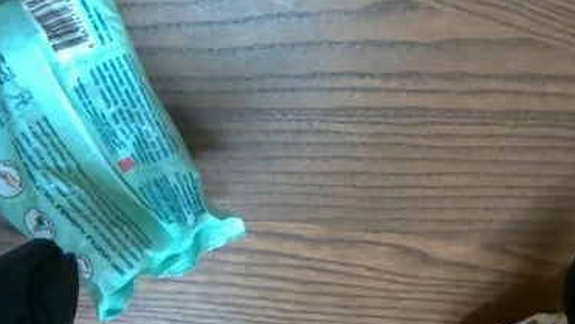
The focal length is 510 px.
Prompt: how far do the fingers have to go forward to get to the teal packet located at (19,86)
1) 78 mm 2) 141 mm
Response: 1

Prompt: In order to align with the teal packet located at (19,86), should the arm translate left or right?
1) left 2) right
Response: 1

